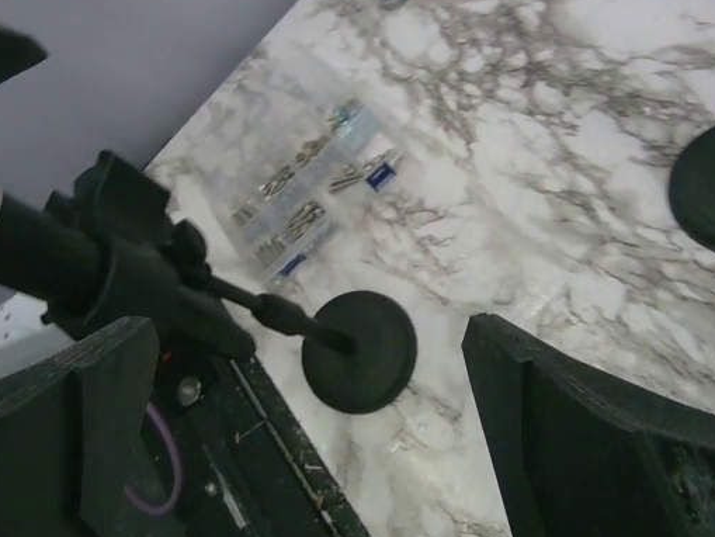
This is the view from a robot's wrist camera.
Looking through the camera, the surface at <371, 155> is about 566 millimetres away.
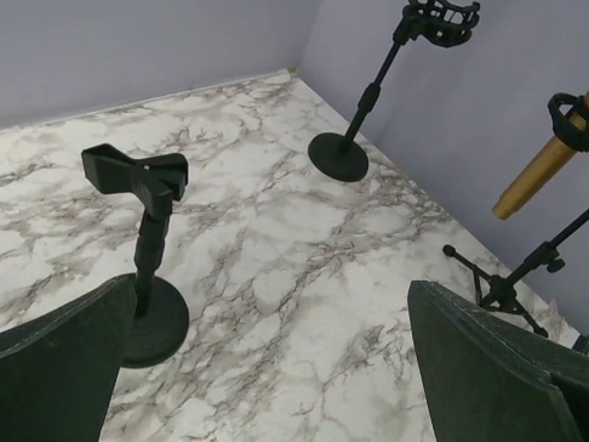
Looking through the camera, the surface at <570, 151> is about 551 millimetres away.
